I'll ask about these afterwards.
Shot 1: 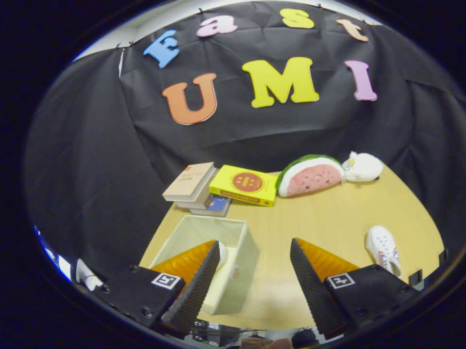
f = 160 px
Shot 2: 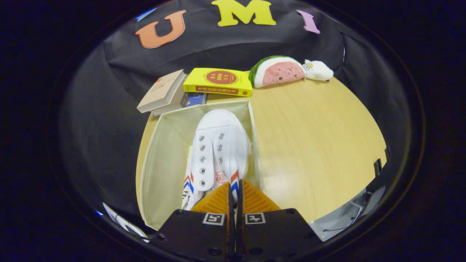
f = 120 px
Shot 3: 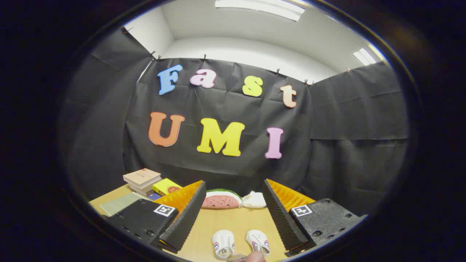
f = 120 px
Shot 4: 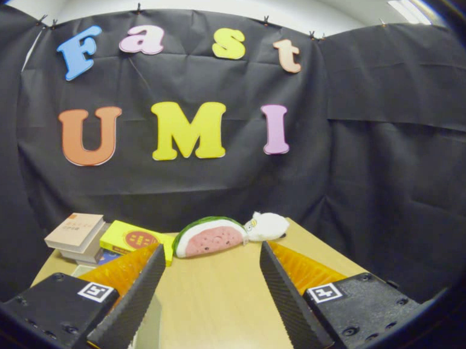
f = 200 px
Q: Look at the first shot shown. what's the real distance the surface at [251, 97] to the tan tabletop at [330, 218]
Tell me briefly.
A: They're about 732 millimetres apart.
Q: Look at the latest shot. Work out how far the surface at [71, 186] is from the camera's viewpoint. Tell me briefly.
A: Roughly 717 millimetres from the viewpoint.
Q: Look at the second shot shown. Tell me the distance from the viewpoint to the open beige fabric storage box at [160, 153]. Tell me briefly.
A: Estimated at 196 millimetres.
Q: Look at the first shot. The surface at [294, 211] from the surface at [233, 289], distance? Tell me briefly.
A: roughly 398 millimetres
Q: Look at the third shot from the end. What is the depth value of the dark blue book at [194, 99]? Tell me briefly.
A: The dark blue book at [194, 99] sits about 427 millimetres away.
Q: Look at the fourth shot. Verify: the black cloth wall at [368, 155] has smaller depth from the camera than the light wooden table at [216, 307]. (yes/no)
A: no
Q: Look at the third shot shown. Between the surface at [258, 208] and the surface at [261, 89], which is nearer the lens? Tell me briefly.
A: Going with the surface at [258, 208].
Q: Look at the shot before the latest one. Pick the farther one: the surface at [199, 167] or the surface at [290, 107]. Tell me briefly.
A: I think the surface at [290, 107].
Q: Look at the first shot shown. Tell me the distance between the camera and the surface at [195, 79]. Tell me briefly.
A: 704 millimetres, roughly.
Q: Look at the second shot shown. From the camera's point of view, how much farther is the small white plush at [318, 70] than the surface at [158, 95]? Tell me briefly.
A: It's 54 millimetres deeper.
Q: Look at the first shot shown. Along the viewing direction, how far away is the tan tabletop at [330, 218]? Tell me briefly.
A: Depth: 443 millimetres.
